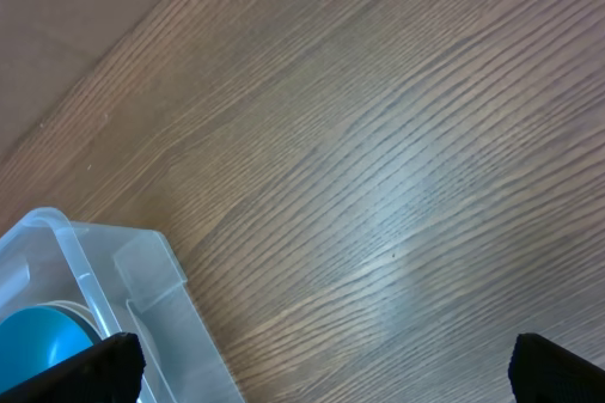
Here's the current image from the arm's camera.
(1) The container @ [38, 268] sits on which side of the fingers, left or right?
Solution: Left.
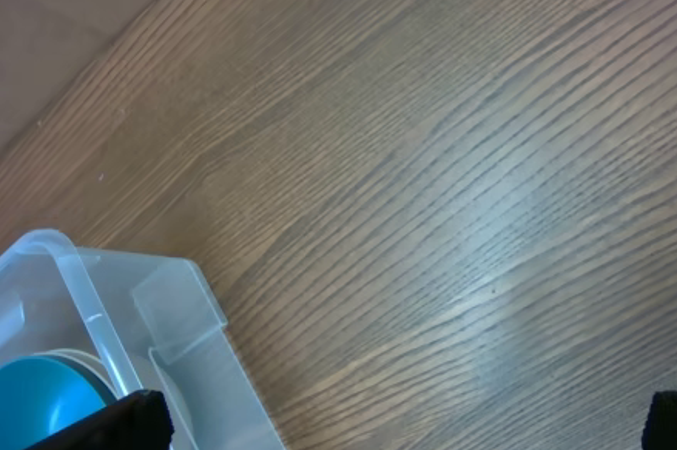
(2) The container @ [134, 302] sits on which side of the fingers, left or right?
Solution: Left.
